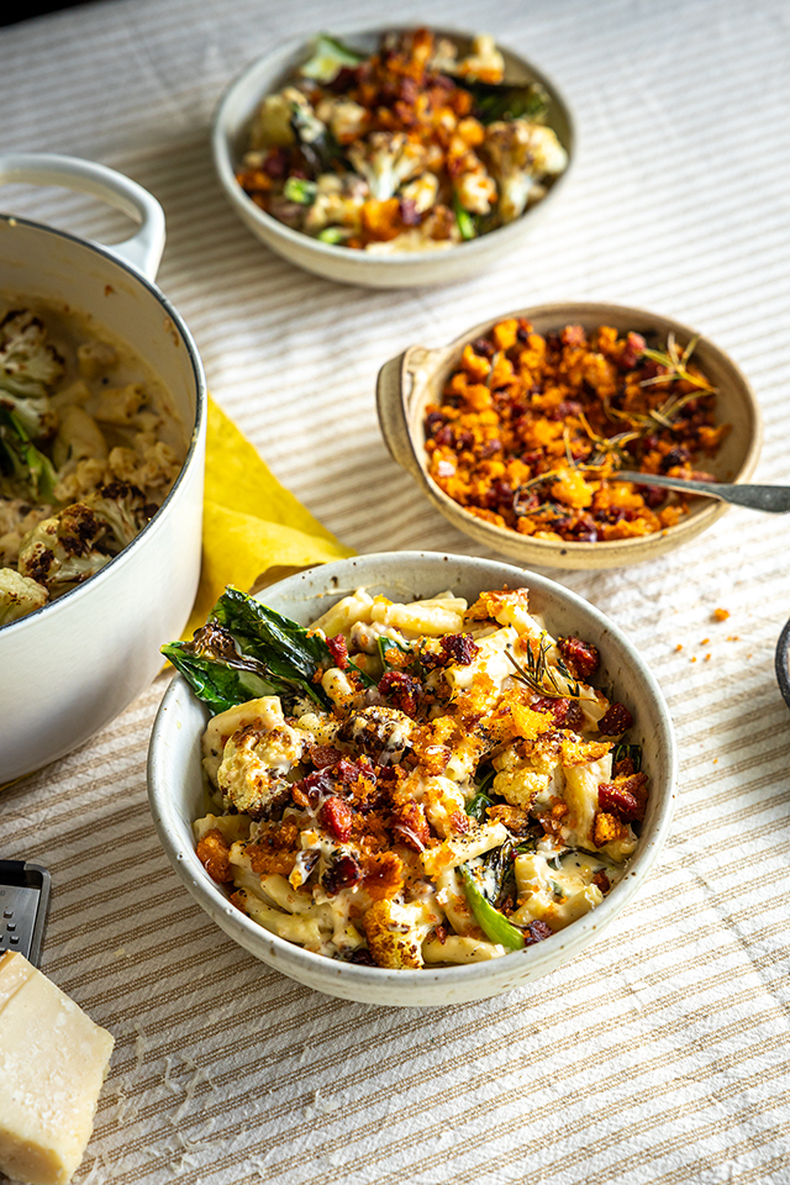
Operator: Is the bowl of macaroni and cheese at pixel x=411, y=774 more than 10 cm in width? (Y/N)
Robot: Y
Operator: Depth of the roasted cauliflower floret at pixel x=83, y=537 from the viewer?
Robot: Estimated at 58.4 cm.
